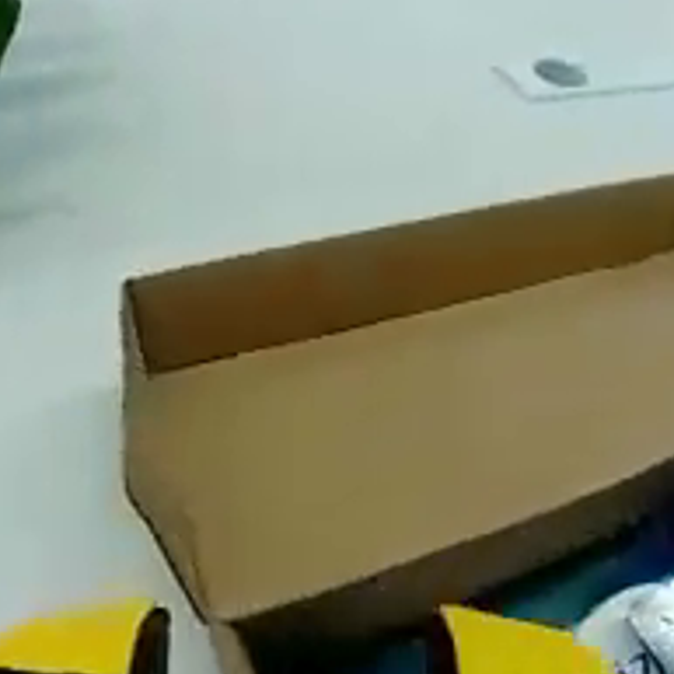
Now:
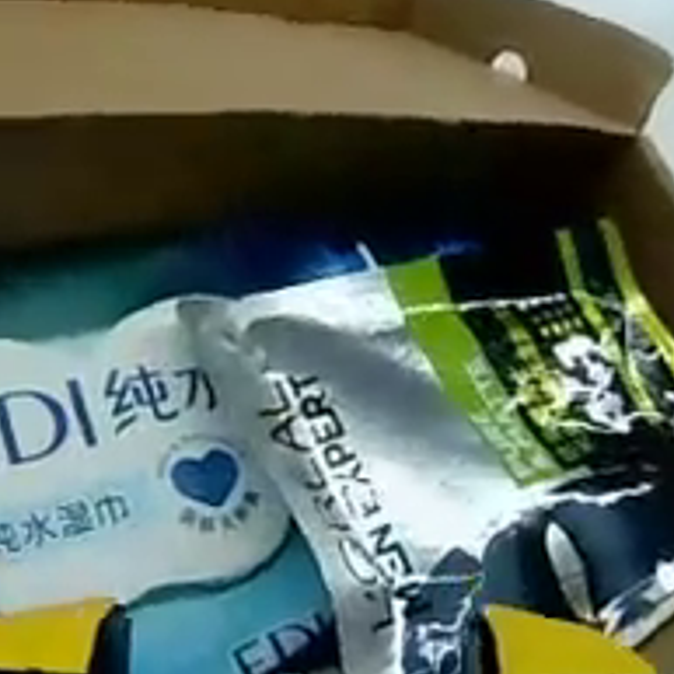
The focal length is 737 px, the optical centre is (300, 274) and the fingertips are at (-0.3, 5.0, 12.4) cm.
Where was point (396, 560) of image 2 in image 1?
out of view
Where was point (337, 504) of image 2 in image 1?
out of view
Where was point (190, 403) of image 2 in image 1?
out of view
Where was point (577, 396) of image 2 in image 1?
out of view
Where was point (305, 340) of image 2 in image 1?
out of view
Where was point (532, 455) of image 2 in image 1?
out of view
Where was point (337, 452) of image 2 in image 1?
out of view
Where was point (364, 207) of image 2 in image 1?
out of view
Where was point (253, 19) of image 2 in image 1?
[586, 280]
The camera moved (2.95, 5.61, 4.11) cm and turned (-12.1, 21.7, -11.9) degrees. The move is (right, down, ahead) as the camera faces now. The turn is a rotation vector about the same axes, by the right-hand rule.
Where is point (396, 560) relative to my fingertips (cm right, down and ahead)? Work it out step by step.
Match in image 1: out of view, so can't triangulate
Estimated depth ~ 14.8 cm
Right of the camera ~ 2.0 cm
Down from the camera ~ 6.1 cm
From the fingertips = (right, down, depth) - fingertips = (2.0, 6.1, 14.8) - (-0.3, 5.0, 12.4) = (2.3, 1.1, 2.4) cm
Would the fingertips close on that exact spot? no
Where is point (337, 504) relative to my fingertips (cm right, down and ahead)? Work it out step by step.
Match in image 1: out of view, so can't triangulate
Estimated depth ~ 15.5 cm
Right of the camera ~ 0.8 cm
Down from the camera ~ 5.0 cm
From the fingertips = (right, down, depth) - fingertips = (0.8, 5.0, 15.5) - (-0.3, 5.0, 12.4) = (1.1, 0.0, 3.1) cm
Would the fingertips close on that exact spot? no
